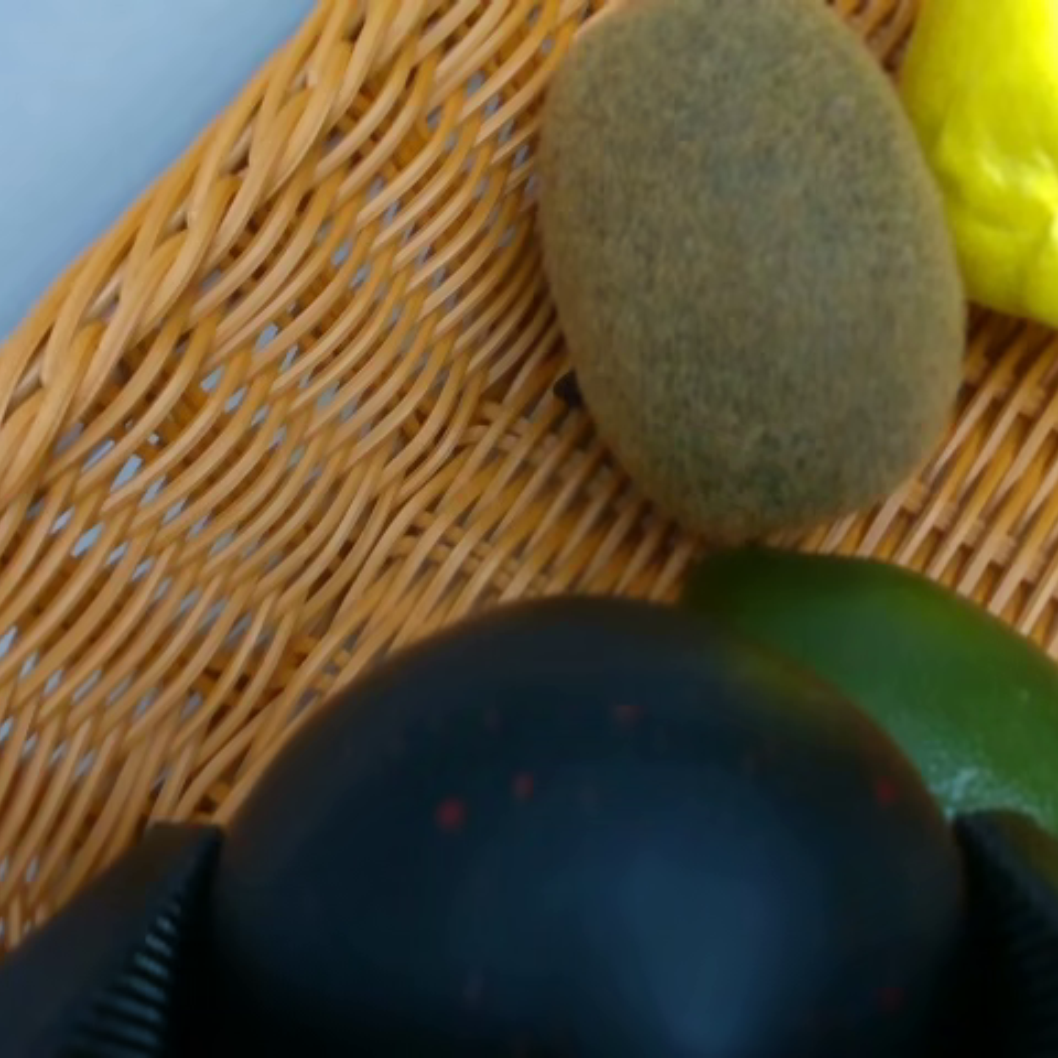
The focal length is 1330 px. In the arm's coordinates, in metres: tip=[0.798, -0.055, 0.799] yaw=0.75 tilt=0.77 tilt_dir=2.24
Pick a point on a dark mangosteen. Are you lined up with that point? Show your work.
Dark mangosteen: pixel (589, 827)
Where the gripper would land, going straight down: (581, 862)
Gap right in the picture: about -0.003 m
Gap up in the picture: about -0.004 m
Picture right, in the arm's axes = (cos(yaw), sin(yaw)) = (cos(0.75), sin(0.75)) = (0.732, 0.682)
Picture up, in the arm's axes = (-sin(yaw), cos(yaw)) = (-0.682, 0.732)
Move = gap right * picture right + gap up * picture up = -0.003 * (0.732, 0.682) + (-0.004) * (-0.682, 0.732) = (0.001, -0.005) m
Goal = tip + move = (0.798, -0.055) + (0.001, -0.005) = (0.799, -0.060) m
Distance to move = sqrt(0.001^2 + (-0.005)^2) = 0.005 m
Lined up (within 0.02 m)? 0.005 < 0.02, so yes
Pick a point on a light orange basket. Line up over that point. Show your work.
Light orange basket: pixel (162, 554)
Where the gripper would land, going straight down: (581, 862)
Gap right in the picture: about -0.051 m
Gap up in the picture: about 0.046 m
Picture right, in the arm's axes = (cos(yaw), sin(yaw)) = (cos(0.75), sin(0.75)) = (0.732, 0.682)
Picture up, in the arm's axes = (-sin(yaw), cos(yaw)) = (-0.682, 0.732)
Move = gap right * picture right + gap up * picture up = -0.051 * (0.732, 0.682) + 0.046 * (-0.682, 0.732) = (-0.069, -0.001) m
Goal = tip + move = (0.798, -0.055) + (-0.069, -0.001) = (0.729, -0.056) m
Distance to move = sqrt((-0.069)^2 + (-0.001)^2) = 0.069 m
Lined up before moving (within 0.02 m)? 0.069 >= 0.02, so no
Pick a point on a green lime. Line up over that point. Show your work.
Green lime: pixel (975, 706)
Where the gripper would land, going straight down: (581, 862)
Gap right in the picture: about 0.043 m
Gap up in the picture: about 0.017 m
Picture right, in the arm's axes = (cos(yaw), sin(yaw)) = (cos(0.75), sin(0.75)) = (0.732, 0.682)
Picture up, in the arm's axes = (-sin(yaw), cos(yaw)) = (-0.682, 0.732)
Move = gap right * picture right + gap up * picture up = 0.043 * (0.732, 0.682) + 0.017 * (-0.682, 0.732) = (0.020, 0.042) m
Goal = tip + move = (0.798, -0.055) + (0.020, 0.042) = (0.818, -0.013) m
Distance to move = sqrt(0.020^2 + 0.042^2) = 0.047 m
Lined up before moving (within 0.02 m)? 0.047 >= 0.02, so no
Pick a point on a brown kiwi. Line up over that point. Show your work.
Brown kiwi: pixel (752, 252)
Where the gripper would land, going straight down: (581, 862)
Gap right in the picture: about 0.024 m
Gap up in the picture: about 0.074 m
Picture right, in the arm's axes = (cos(yaw), sin(yaw)) = (cos(0.75), sin(0.75)) = (0.732, 0.682)
Picture up, in the arm's axes = (-sin(yaw), cos(yaw)) = (-0.682, 0.732)
Move = gap right * picture right + gap up * picture up = 0.024 * (0.732, 0.682) + 0.074 * (-0.682, 0.732) = (-0.033, 0.071) m
Goal = tip + move = (0.798, -0.055) + (-0.033, 0.071) = (0.765, 0.016) m
Distance to move = sqrt((-0.033)^2 + 0.071^2) = 0.078 m
Lined up before moving (within 0.02 m)? 0.078 >= 0.02, so no
